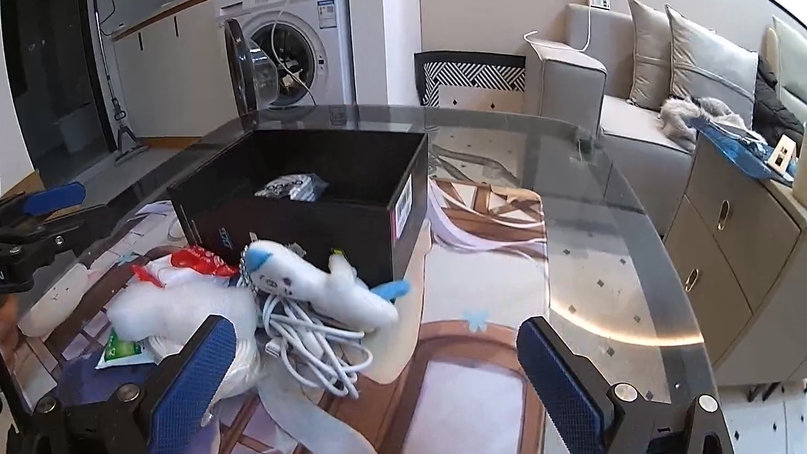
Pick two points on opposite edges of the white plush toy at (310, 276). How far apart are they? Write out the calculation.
True size ~ 8.9 cm
Edge pixels: (246, 249), (398, 313)
Size in pixels = sqrt((398 - 246)**2 + (313 - 249)**2) = 165 px
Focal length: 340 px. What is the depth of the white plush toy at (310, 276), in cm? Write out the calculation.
Distance = focal length * true size / size in pixels = 340 * 8.9 / 165 = 18.3 cm
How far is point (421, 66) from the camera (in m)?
1.527
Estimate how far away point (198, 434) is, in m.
0.144
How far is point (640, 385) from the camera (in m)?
0.144
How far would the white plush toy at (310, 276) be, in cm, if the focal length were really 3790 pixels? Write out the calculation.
Distance = focal length * true size / size in pixels = 3790 * 8.9 / 165 = 204.4 cm
